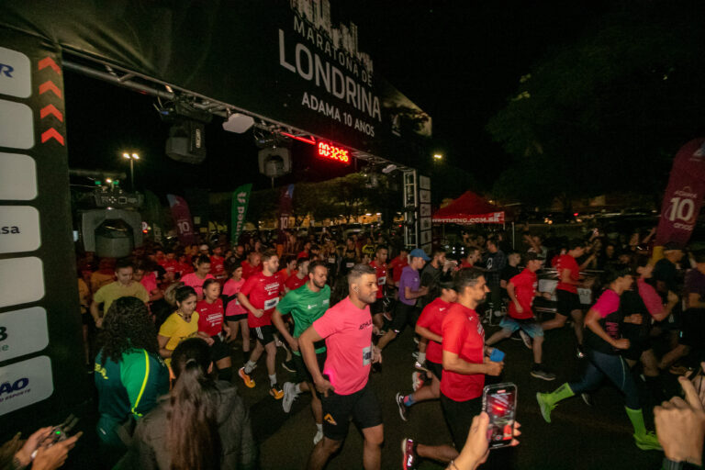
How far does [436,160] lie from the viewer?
29.2 metres

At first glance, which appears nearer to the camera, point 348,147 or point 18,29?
point 18,29

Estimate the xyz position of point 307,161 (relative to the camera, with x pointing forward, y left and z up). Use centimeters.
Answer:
(2919, 385, 626)

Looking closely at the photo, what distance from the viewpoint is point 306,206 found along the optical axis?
40.2m

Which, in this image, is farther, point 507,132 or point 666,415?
point 507,132

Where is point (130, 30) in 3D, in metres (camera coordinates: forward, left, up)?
(3.71, 2.39, 2.20)

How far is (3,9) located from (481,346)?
15.3ft

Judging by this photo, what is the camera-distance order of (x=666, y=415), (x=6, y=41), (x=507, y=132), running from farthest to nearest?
1. (x=507, y=132)
2. (x=6, y=41)
3. (x=666, y=415)

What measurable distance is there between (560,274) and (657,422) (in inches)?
217

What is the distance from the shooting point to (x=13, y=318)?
104 inches

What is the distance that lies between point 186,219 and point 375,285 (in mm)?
12006

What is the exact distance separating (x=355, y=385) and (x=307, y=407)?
6.93 ft

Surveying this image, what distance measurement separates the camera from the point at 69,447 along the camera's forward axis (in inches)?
71.1

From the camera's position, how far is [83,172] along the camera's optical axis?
8500 millimetres

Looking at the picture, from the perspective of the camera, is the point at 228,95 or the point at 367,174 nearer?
the point at 228,95

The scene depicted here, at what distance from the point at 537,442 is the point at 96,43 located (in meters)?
6.28

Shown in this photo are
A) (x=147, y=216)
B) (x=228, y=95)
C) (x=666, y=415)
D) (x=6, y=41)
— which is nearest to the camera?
(x=666, y=415)

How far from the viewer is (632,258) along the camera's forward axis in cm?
720

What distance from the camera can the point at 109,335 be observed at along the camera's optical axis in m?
2.54

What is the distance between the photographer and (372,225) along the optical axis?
29.3 meters

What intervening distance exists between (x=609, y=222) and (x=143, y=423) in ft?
63.7

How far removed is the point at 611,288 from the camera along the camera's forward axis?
12.8 feet

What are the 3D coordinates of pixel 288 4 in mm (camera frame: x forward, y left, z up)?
(6102, 1130, 4090)
